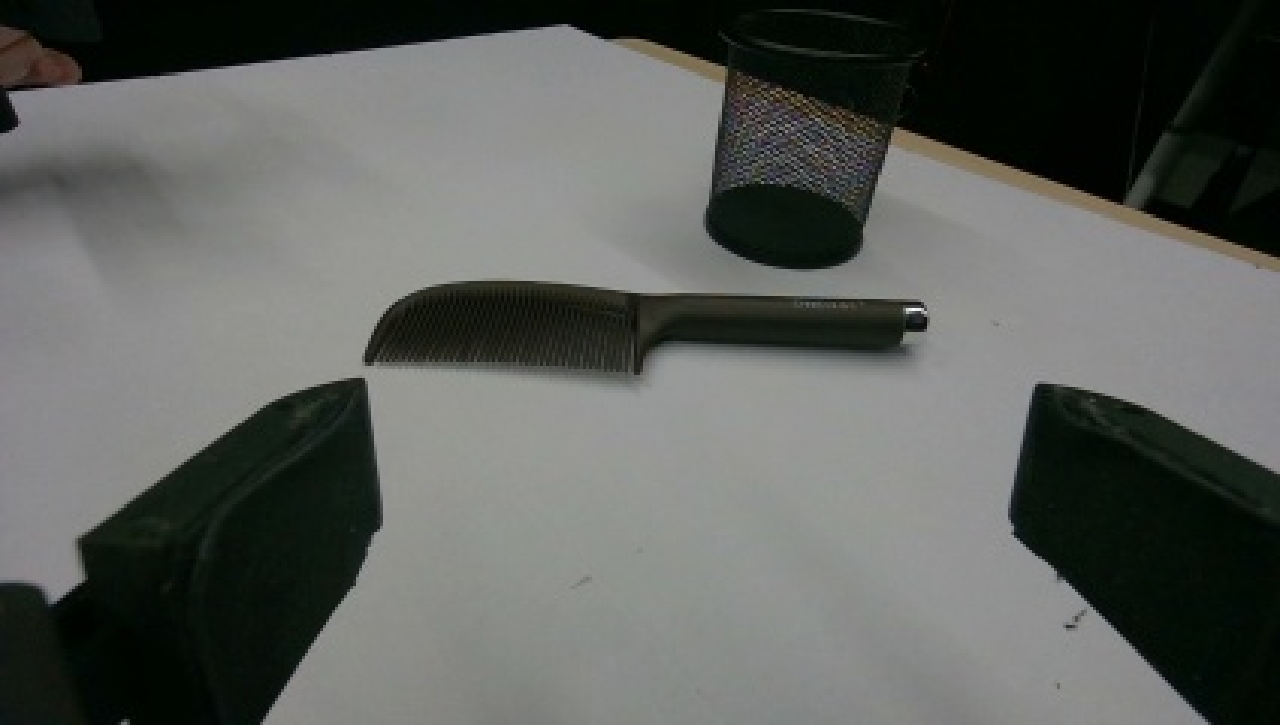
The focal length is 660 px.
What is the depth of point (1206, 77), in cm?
124.1
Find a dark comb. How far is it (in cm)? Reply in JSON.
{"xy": [605, 324], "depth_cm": 25.9}
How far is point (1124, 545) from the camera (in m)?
0.073
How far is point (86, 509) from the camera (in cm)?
19.2
